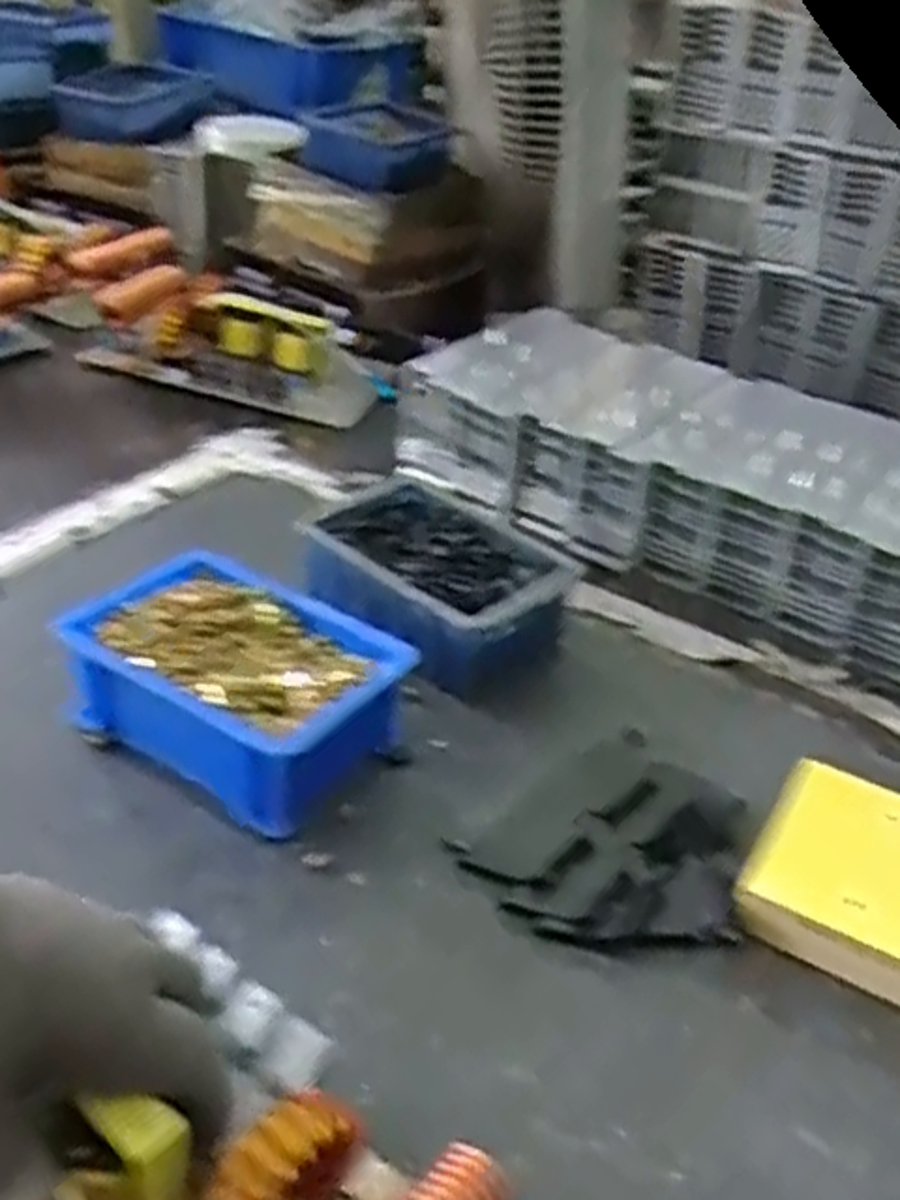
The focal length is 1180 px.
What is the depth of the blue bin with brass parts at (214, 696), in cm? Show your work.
Edges: (86, 603), (388, 754)
Real span ~ 16.1 cm
Span in pixels = sqrt((388 - 86)**2 + (754 - 603)**2) = 338 px
Distance = focal length * real span / span in pixels = 1180 * 16.1 / 338 = 56.2 cm
